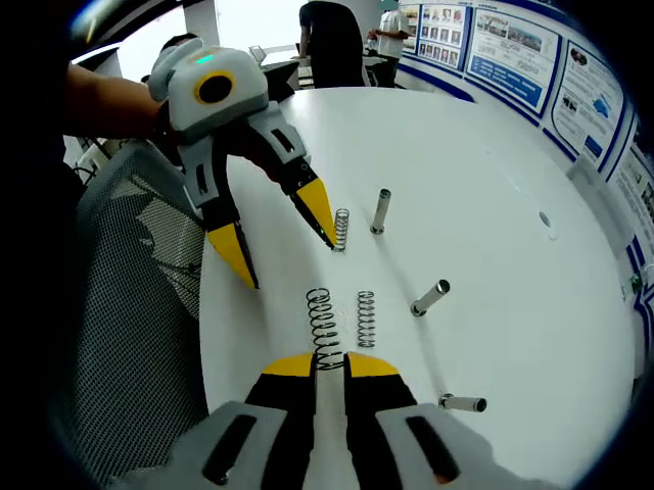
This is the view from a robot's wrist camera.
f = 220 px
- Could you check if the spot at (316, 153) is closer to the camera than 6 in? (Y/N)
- N
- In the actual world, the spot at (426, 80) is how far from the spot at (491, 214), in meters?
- About 3.427 m.
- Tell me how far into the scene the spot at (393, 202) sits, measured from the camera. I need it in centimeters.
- The camera is 27.3 cm from the spot at (393, 202).
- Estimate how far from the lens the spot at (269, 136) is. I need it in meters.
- It's roughly 0.141 m from the lens.
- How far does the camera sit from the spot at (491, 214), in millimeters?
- Around 266 mm.
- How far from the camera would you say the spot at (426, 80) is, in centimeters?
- Somewhere near 223.8 cm.
